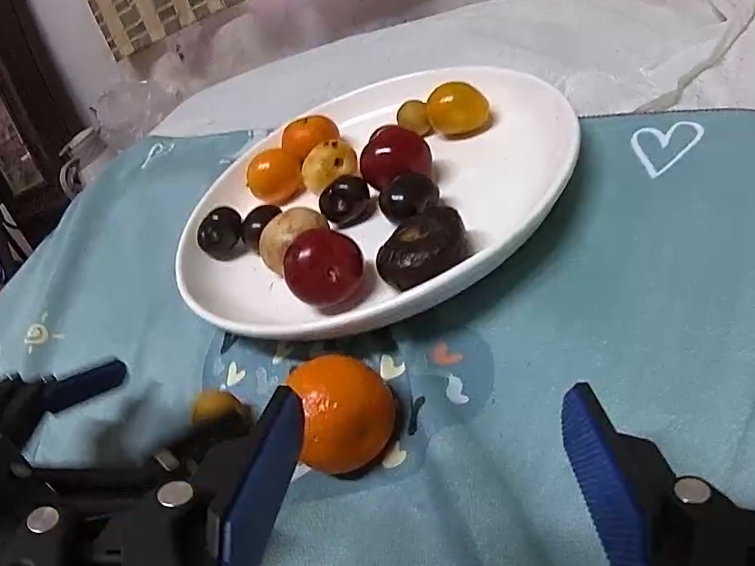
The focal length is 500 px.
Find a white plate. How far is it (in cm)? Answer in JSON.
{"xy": [504, 178], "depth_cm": 27.7}
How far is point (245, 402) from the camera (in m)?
0.221
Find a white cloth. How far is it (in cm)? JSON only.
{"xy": [661, 43], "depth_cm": 35.5}
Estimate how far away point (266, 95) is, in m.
0.569
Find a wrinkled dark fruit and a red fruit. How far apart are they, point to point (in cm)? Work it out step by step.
Wrinkled dark fruit: pixel (427, 244), depth ≈ 21.8 cm
Red fruit: pixel (395, 149), depth ≈ 27.8 cm
Gap across the image ≈ 6.1 cm
Depth gap = 27.8 - 21.8 = 6.0 cm
Straight-line distance = √(gap across the image² + depth gap²) = √(6.1² + 6.0²) = 8.6 cm
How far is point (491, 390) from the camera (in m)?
0.189
